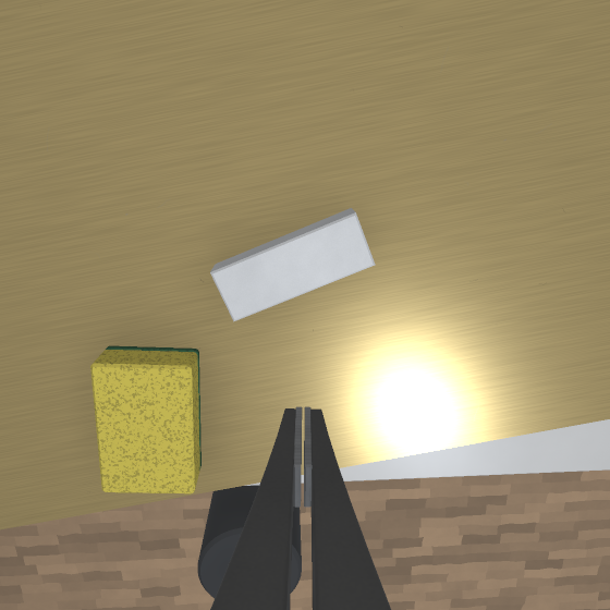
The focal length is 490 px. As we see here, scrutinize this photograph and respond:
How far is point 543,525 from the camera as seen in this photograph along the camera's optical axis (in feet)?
3.955

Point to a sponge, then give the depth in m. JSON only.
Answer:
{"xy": [148, 418], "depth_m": 0.359}

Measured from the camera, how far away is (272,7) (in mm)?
312

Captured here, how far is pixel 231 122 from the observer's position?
332mm

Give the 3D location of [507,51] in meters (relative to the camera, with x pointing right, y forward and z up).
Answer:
(0.133, 0.325, 0.166)

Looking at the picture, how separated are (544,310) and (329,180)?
0.637 feet

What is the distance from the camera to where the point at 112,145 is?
33.4 cm

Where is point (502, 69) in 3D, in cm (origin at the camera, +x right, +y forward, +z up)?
(13.1, 32.8, 15.6)

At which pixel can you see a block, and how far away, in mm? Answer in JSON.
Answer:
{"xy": [292, 265], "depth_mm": 335}

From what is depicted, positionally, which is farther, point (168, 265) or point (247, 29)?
point (168, 265)

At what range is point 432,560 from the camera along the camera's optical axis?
48.30 inches

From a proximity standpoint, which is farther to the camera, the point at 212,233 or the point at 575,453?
the point at 575,453

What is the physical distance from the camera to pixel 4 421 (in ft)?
1.293

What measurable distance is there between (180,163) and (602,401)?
1.252ft

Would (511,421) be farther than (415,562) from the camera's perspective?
No

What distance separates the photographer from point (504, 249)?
36.6cm

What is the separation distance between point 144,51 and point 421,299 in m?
0.255

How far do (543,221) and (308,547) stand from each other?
3.528 feet

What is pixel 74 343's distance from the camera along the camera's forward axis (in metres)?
0.376
